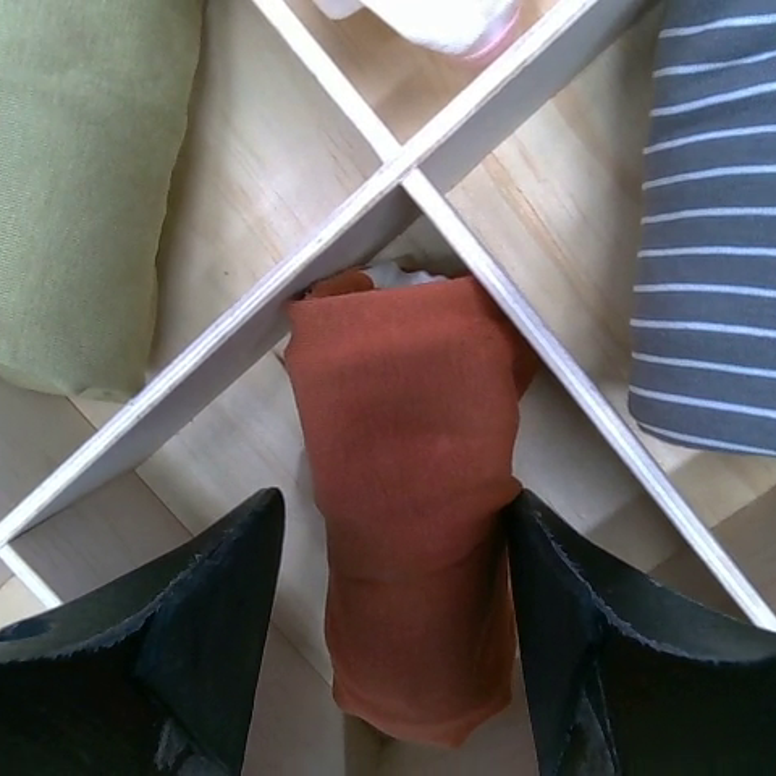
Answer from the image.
> Where would the green roll located at (50, 178) land, top or bottom, once the image is given a quarter-turn counterclockwise?
[A] top
[B] bottom
B
> If I stand where the camera is, which way do I move my hand to go from the rust-orange underwear located at (406, 485) to the green roll located at (50, 178), left or right?
[A] left
[B] right
A
